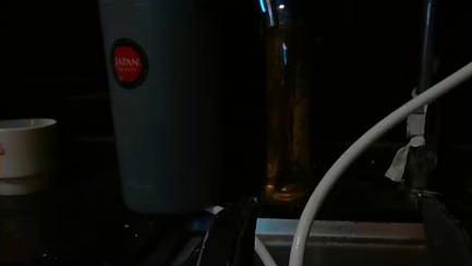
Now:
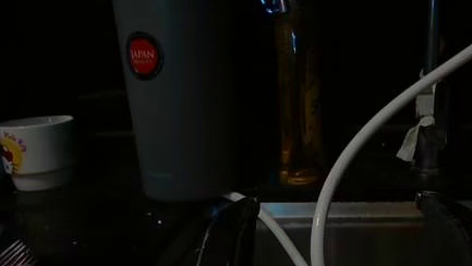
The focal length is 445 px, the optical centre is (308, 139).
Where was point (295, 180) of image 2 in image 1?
[281, 195]
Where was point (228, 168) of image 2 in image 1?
[211, 181]
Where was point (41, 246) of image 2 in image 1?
[10, 257]
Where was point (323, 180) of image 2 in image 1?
[308, 195]
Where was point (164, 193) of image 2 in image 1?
[143, 204]
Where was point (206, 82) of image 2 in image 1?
[192, 92]
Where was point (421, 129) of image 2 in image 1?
[411, 149]
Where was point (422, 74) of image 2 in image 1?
[414, 93]
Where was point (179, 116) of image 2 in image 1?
[162, 126]
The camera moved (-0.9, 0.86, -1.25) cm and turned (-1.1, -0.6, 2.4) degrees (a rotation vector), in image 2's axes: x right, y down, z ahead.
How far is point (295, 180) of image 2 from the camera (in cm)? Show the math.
In image 1: (281, 195)
Lens distortion: small
With the camera's turn undone = (281, 195) rotated by (1.1, 0.6, -2.4) degrees = (288, 187)
Shift in x = 288 - 295 = -7 px, too small to triangulate
Depth ≈ 54.3 cm
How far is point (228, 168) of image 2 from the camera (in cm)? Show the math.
In image 1: (211, 181)
Lens distortion: small
With the camera's turn undone = (211, 181) rotated by (1.1, 0.6, -2.4) degrees = (218, 176)
Shift in x = 218 - 228 = -10 px
Pixels from centre = 218 - 308 = -90 px
Depth = (focal length * move right - pixels from centre * move ahead) / shift = (445 * (-0.9) - (-90) * (-1.25)) / (-10) = (-400.5 - 112.5) / (-10) = -513 / (-10) = 51.3 cm
